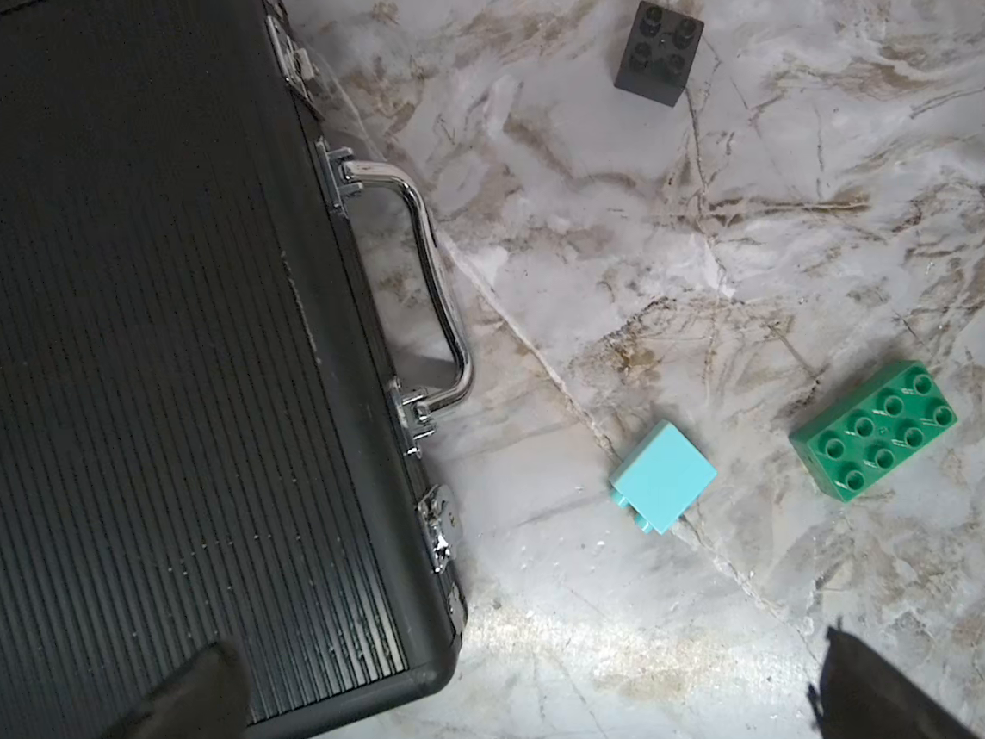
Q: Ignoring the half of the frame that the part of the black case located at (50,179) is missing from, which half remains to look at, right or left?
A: left
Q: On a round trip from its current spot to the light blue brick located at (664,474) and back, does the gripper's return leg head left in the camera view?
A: yes
